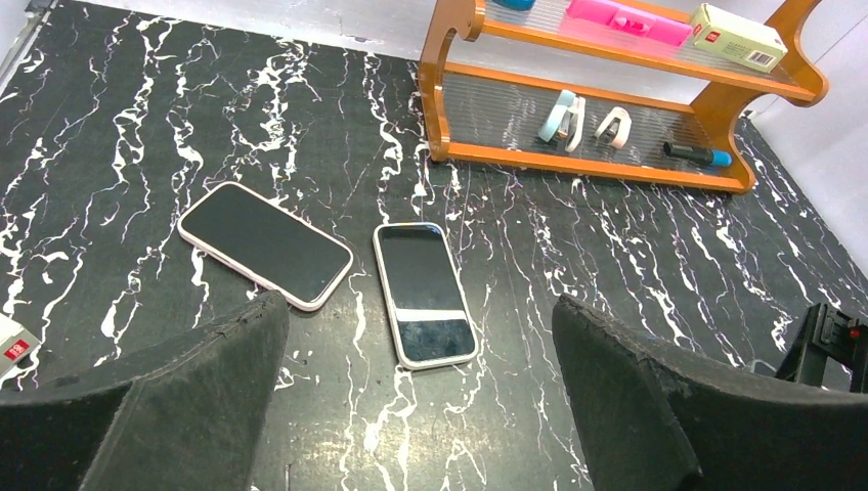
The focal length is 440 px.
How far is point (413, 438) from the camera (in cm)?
35.8
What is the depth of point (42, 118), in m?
0.428
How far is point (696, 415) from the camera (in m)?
0.070
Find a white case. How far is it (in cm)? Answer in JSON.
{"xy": [305, 306], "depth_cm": 38.4}
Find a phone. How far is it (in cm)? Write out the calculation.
Position in the image: (248, 234)
Edges: (198, 202), (335, 285)
Size in pixels = sqrt((335 - 198)^2 + (285 - 202)^2) = 160 px
Real size ≈ 15.1 cm
Depth = focal length * real size / size in pixels = 440 * 15.1 / 160 = 41.5 cm
